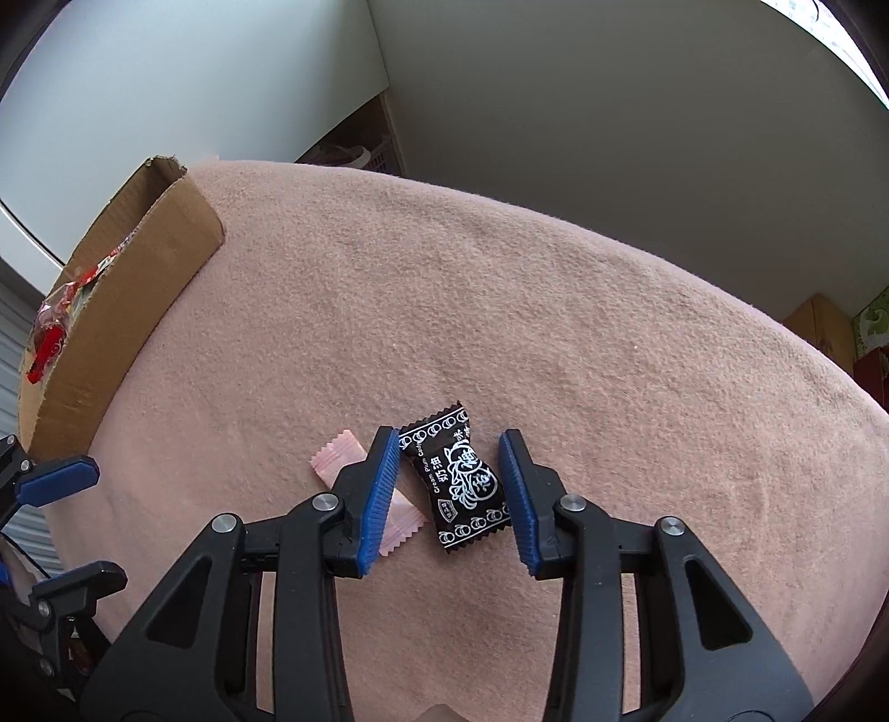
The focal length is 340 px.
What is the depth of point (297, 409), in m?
0.14
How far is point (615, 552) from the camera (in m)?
0.06
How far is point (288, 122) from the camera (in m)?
0.39
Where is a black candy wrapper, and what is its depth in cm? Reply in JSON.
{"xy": [458, 480], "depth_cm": 11.1}
